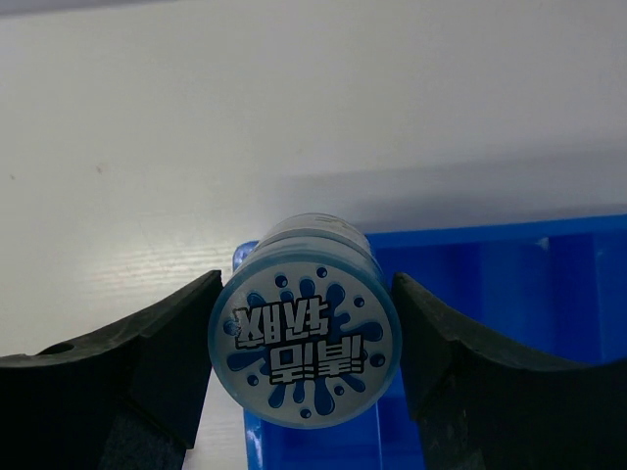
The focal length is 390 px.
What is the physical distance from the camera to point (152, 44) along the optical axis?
1.129ft

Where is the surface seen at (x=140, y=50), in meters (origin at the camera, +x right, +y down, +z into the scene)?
(-0.164, -0.165, 0.344)

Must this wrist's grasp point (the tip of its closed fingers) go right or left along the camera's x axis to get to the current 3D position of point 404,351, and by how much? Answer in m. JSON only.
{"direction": "right", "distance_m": 0.033}

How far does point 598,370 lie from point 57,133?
1.381ft

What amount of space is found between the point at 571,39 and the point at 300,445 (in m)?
0.430

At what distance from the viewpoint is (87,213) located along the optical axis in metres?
0.345

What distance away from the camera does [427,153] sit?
13.30 inches

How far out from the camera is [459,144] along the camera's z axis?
1.106ft

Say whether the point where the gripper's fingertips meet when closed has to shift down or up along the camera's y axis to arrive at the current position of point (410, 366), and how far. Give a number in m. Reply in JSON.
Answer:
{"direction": "down", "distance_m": 0.022}

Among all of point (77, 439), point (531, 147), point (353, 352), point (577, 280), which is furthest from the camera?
point (531, 147)

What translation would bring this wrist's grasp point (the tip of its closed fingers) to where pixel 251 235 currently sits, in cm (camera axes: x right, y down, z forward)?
(-5.7, -1.6, 19.3)

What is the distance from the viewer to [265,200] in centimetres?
34.2

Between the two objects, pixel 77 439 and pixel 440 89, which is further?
pixel 440 89

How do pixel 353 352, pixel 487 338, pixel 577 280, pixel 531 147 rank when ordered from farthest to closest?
pixel 531 147
pixel 577 280
pixel 353 352
pixel 487 338

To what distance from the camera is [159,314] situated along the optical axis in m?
0.098

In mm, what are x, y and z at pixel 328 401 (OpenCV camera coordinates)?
(2, 54, 121)

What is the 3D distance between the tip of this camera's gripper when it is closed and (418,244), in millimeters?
126

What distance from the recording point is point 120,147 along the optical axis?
34.5cm

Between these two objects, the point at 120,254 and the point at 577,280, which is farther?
the point at 120,254

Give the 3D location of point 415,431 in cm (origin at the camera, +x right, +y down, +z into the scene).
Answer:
(8.2, 17.4, 33.3)

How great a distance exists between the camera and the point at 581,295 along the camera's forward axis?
0.292 metres

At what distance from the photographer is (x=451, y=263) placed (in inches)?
13.20

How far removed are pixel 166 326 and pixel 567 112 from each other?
1.224 feet

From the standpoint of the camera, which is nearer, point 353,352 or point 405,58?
point 353,352

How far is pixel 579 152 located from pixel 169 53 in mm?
375

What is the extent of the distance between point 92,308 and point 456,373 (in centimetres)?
35.8

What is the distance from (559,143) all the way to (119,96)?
395mm
